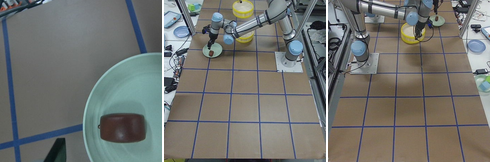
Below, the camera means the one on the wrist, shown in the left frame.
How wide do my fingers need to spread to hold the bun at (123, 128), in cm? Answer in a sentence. To fit around the bun at (123, 128), the fingers should spread 3.7cm.
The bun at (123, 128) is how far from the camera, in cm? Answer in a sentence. The distance from the camera to the bun at (123, 128) is 21.2cm.
